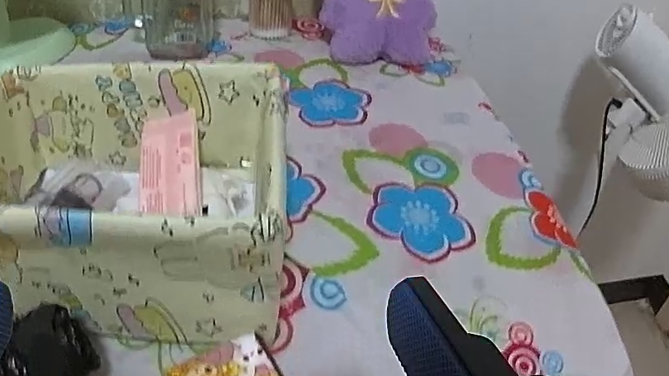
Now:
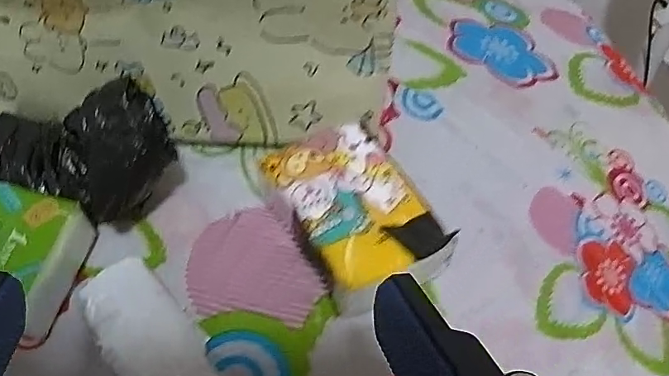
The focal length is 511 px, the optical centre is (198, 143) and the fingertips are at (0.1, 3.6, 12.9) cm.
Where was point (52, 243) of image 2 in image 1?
out of view
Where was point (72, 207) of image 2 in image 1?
out of view
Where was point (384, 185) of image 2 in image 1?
out of view
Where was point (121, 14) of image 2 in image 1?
[47, 252]
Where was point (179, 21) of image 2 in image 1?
[94, 261]
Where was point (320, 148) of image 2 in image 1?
[215, 362]
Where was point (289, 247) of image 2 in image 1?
out of view
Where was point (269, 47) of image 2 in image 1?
[172, 282]
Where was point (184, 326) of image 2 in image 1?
out of view
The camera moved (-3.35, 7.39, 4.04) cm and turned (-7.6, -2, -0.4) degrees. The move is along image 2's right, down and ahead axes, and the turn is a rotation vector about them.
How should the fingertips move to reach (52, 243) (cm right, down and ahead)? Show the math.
Match in image 1: out of view, so can't triangulate
Estimated depth: about 17.9 cm
Right of the camera: about -5.4 cm
Down from the camera: about 3.7 cm
Offset = (right, down, depth) - fingertips = (-5.4, 3.7, 17.9) - (0.1, 3.6, 12.9) = (-5.5, 0.1, 5.0) cm
Between the fingers? no
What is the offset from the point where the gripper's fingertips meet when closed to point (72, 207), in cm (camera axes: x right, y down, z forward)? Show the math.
Match in image 1: out of view, so can't triangulate
Estimated depth: about 19.1 cm
Right of the camera: about -4.9 cm
Down from the camera: about 2.5 cm
Offset = (right, down, depth) - fingertips = (-4.9, 2.5, 19.1) - (0.1, 3.6, 12.9) = (-5.0, -1.1, 6.2) cm
Between the fingers? no
